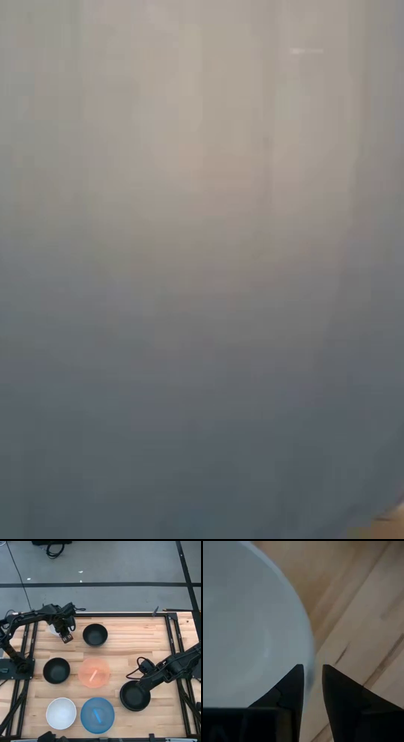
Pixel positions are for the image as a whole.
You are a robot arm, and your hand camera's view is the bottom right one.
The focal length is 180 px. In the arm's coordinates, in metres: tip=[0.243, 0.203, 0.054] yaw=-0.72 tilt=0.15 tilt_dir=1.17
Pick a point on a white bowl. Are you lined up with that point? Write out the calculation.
White bowl: at (203, 625)
Spot straight below the gripper: (313, 648)
Error right in the image ≈ -0.105 m
Error up in the image ≈ 0.023 m
Image right, in the arm's axes = (cos(yaw), sin(yaw)) = (cos(-0.72), sin(-0.72)) = (0.752, -0.659)
Image up, in the arm's axes = (-sin(yaw), cos(yaw)) = (0.659, 0.752)
Move = error right × image right + error up × image up = -0.105 × (0.752, -0.659) + 0.023 × (0.659, 0.752) = (-0.064, 0.086) m
Target = tip + move = (0.243, 0.203) + (-0.064, 0.086) = (0.179, 0.289) m
Distance to move = √((-0.064)² + 0.086²) = 0.107 m
Lined up (within 0.02 m)? 0.107 ≥ 0.02, so no
